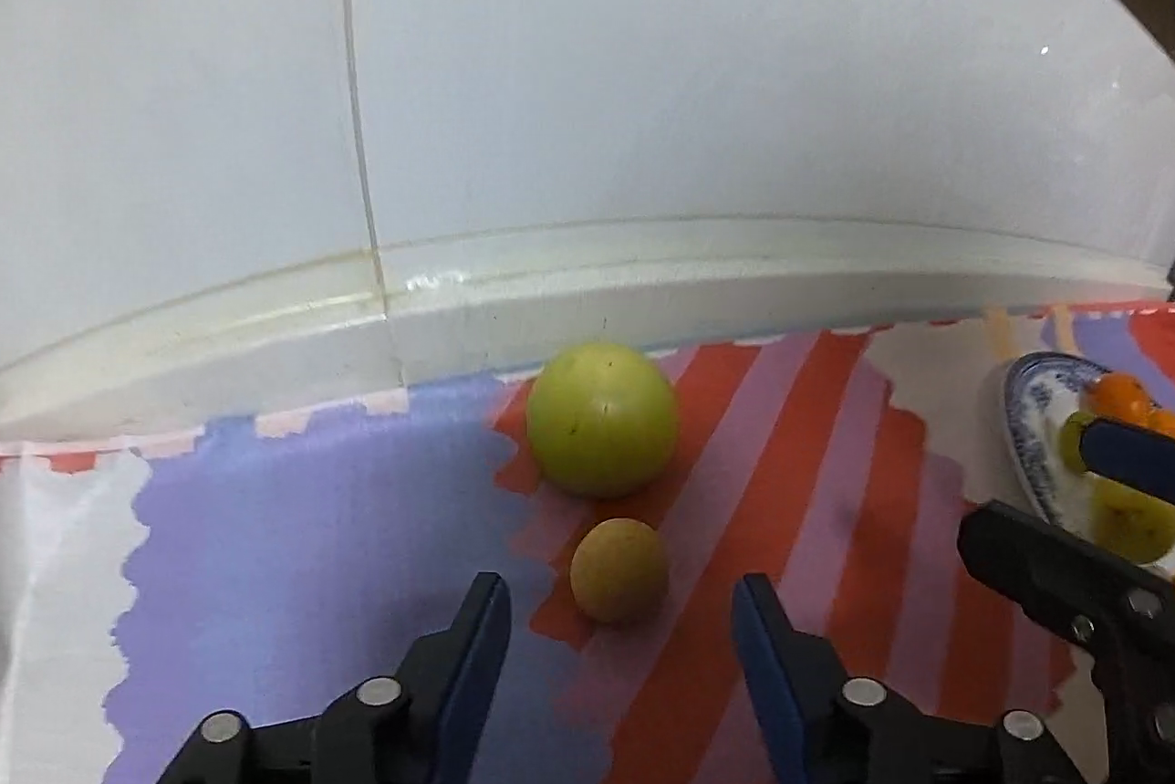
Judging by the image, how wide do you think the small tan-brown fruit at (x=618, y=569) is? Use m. 0.027 m
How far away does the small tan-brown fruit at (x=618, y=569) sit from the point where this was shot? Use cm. 14.2 cm
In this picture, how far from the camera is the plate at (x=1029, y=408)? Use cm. 22.3 cm
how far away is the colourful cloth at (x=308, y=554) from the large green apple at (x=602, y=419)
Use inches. 4.0 in
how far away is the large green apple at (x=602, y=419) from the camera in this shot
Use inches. 6.4 in
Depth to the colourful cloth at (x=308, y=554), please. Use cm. 15.6 cm
